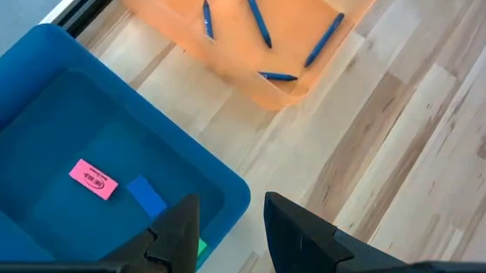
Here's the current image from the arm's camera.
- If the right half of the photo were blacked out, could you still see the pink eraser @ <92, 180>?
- yes
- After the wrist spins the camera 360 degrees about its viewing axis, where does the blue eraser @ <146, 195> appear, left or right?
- left
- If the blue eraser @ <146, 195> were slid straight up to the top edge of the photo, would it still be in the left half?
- yes
